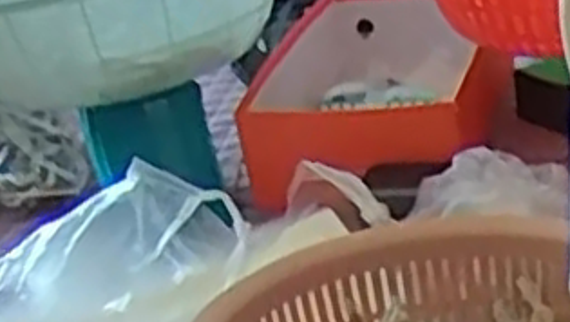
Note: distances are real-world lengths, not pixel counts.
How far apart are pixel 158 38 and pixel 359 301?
0.883 ft

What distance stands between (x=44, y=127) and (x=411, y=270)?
484 mm

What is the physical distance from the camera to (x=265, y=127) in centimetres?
94.7

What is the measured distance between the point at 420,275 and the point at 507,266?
55mm

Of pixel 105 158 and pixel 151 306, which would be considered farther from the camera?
pixel 105 158

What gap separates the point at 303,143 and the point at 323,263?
24.7cm

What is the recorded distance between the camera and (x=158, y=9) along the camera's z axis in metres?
0.845

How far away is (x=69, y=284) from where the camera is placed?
71.8 cm

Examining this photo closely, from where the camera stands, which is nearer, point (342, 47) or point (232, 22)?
point (232, 22)

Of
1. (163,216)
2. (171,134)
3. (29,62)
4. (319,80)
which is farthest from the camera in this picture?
(319,80)

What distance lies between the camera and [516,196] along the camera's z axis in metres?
0.731

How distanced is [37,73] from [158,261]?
210 millimetres

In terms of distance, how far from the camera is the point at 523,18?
0.868 m

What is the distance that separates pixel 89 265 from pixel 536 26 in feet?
1.245

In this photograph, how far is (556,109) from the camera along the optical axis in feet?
3.443

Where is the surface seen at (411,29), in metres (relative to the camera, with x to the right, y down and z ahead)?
(0.137, -0.142, 1.239)

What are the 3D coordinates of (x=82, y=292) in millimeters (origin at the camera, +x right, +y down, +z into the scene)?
(-125, 81, 725)

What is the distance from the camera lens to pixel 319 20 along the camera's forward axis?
113.9 centimetres

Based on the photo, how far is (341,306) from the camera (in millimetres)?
711

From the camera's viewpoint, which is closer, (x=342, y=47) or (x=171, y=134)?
(x=171, y=134)

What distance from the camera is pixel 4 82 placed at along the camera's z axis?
905mm

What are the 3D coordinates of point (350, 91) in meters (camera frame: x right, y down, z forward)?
(0.061, -0.065, 1.072)

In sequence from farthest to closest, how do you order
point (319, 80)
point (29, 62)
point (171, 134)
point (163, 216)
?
point (319, 80) → point (171, 134) → point (29, 62) → point (163, 216)
